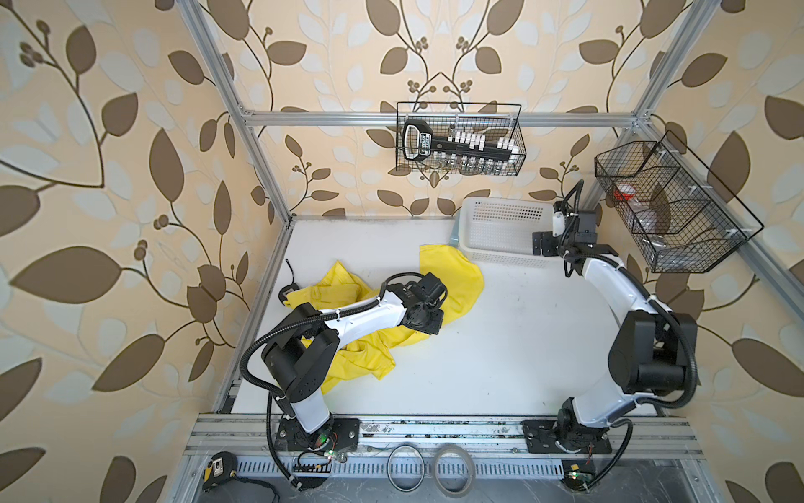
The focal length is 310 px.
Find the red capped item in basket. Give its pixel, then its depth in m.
(625, 192), 0.821 m
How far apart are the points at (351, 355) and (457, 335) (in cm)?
32.0
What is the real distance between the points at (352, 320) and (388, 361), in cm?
39.6
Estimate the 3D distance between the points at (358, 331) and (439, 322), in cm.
30.2
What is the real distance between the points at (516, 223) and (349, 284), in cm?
65.9
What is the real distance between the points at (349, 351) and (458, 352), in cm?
31.8
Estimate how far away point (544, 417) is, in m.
0.787
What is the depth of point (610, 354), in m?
0.523
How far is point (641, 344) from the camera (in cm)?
46.5
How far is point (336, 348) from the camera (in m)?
0.466
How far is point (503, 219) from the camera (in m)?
1.192
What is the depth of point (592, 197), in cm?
116.0
